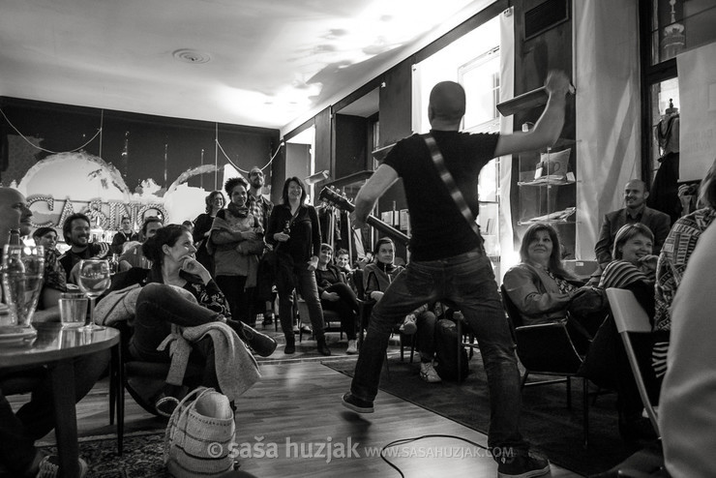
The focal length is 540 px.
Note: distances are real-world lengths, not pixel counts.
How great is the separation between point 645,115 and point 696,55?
0.64 metres

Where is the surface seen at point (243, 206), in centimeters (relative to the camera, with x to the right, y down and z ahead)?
(-101, -29, 473)

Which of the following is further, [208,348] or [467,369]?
[467,369]

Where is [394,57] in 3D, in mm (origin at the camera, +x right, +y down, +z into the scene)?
(502, -2512, 7445)

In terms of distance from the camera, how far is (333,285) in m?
5.39

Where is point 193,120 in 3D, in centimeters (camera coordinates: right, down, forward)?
(-332, -239, 1083)

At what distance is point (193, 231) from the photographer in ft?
17.6

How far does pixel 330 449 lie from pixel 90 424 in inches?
48.7

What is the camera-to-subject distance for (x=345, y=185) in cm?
871

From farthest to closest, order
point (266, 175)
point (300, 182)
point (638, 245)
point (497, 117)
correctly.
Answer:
point (266, 175)
point (497, 117)
point (300, 182)
point (638, 245)

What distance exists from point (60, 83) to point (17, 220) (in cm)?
791

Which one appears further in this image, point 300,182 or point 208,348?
point 300,182

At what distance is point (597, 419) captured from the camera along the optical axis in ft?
9.19

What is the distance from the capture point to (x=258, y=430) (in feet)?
8.37

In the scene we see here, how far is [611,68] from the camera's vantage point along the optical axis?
4465mm

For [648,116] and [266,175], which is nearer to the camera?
[648,116]

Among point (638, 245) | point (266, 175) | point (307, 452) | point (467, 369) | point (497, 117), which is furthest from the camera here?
point (266, 175)

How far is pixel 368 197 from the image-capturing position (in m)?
2.17

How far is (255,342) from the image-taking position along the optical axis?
2.37 metres

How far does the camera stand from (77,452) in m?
1.50

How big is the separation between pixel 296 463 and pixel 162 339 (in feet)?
2.55

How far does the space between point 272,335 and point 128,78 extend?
503cm

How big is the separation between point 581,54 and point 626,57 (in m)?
0.36
